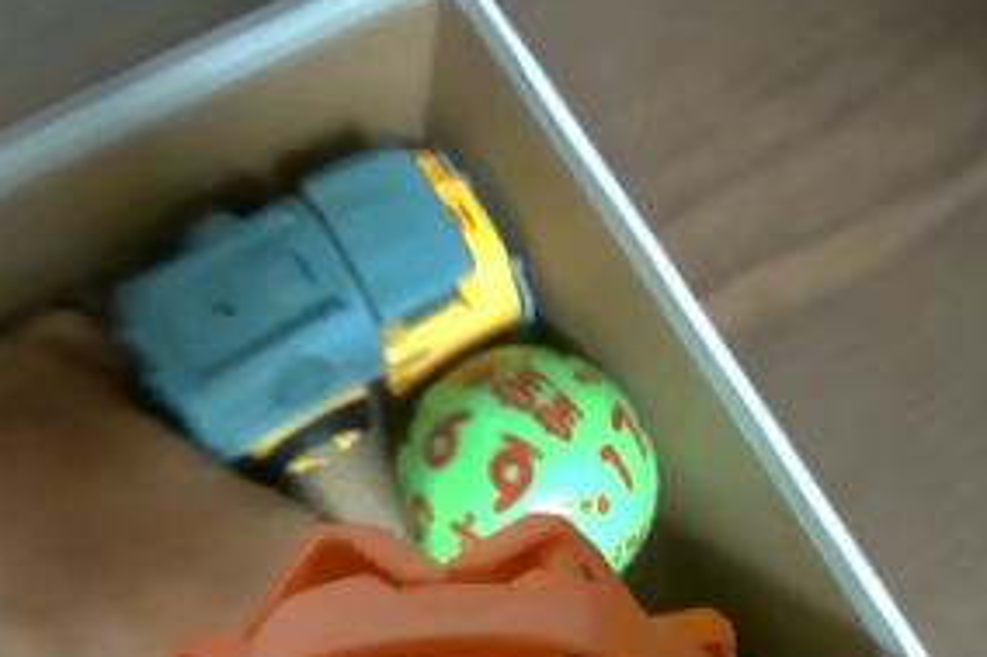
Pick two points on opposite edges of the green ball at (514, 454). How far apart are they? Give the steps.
Physical size ≈ 6.1 cm
Endpoints: (401, 450), (655, 460)
Size in the image = √((655 − 401)² + (460 − 450)²) = 254 px
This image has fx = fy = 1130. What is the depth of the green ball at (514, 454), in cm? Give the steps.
Distance = focal length × physical size ÷ size in the image = 1130 × 6.1 ÷ 254 = 27.1 cm
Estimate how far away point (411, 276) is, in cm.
26.5
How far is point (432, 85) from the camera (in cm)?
29.5
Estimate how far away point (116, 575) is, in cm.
23.1
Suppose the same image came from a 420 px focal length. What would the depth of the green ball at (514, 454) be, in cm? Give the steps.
Distance = focal length × physical size ÷ size in the image = 420 × 6.1 ÷ 254 = 10.1 cm
